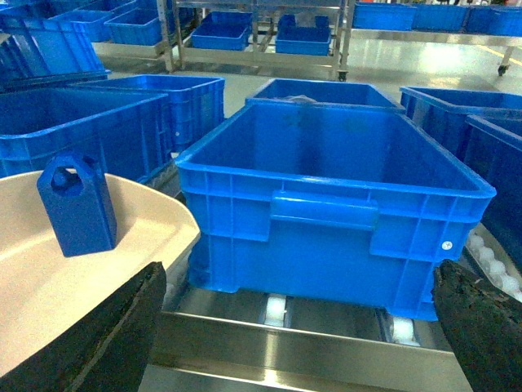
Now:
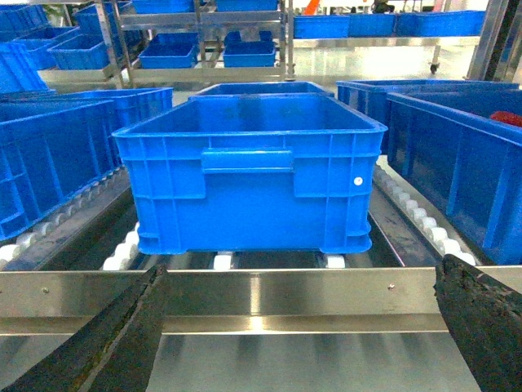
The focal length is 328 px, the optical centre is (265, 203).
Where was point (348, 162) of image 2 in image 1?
[440, 225]
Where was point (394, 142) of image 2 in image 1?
hidden
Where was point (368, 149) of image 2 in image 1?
[467, 213]
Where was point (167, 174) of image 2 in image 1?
[229, 211]
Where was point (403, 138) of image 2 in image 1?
[481, 170]
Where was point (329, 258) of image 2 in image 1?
[396, 321]
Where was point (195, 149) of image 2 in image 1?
[264, 189]
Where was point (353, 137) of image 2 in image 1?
[453, 200]
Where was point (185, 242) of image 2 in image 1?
[238, 282]
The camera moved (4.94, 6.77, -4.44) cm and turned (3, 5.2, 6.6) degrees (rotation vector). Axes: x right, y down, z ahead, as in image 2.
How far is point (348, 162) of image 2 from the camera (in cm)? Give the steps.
In image 1: (440, 225)
Lens distortion: small
Without the rotation = (440, 225) rotated by (-3, -5.2, -6.6) degrees = (406, 223)
Shift in y = 223 - 162 = 61 px
Pixels from centre = 223 - 203 = 20 px
Depth = (focal length * move down - pixels from centre * move ahead) / shift = (328 * 6.77 - 20 * (-4.44)) / 61 = (2220.56 - (-88.8)) / 61 = 2309.36 / 61 = 37.9 cm
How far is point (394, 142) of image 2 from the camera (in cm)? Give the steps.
In image 1: hidden, so can't triangulate
Depth by eye ~ 76.0 cm
